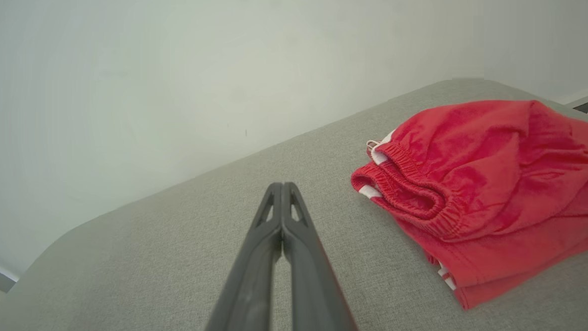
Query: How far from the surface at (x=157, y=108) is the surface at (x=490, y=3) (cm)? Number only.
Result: 77.2
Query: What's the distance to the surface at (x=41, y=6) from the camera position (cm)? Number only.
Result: 46.6
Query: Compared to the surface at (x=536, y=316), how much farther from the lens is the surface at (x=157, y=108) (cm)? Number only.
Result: 43.7
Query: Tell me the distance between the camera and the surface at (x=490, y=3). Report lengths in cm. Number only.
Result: 52.2
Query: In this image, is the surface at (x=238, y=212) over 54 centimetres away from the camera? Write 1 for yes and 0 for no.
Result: 0
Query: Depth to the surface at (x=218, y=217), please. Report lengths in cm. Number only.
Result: 35.4
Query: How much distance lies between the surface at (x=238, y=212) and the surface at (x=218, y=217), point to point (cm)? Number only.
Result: 3.3
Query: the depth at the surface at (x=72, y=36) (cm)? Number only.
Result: 50.3
